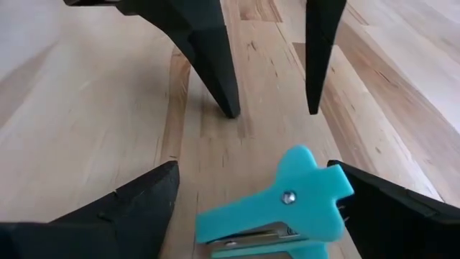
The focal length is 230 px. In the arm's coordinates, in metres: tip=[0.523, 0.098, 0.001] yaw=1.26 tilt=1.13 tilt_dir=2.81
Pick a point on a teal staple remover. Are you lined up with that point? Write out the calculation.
Teal staple remover: pixel (277, 208)
Where the gripper would land, going straight down: (255, 179)
Gap right in the picture: about 0.002 m
Gap up in the picture: about -0.029 m
Picture right, in the arm's axes = (cos(yaw), sin(yaw)) = (cos(1.26), sin(1.26)) = (0.306, 0.952)
Picture up, in the arm's axes = (-sin(yaw), cos(yaw)) = (-0.952, 0.306)
Move = gap right * picture right + gap up * picture up = 0.002 * (0.306, 0.952) + (-0.029) * (-0.952, 0.306) = (0.028, -0.007) m
New position = tip + move = (0.523, 0.098) + (0.028, -0.007) = (0.551, 0.091) m
Length of the move = sqrt(0.028^2 + (-0.007)^2) = 0.029 m
Lined up (within 0.02 m)? 0.029 >= 0.02, so no
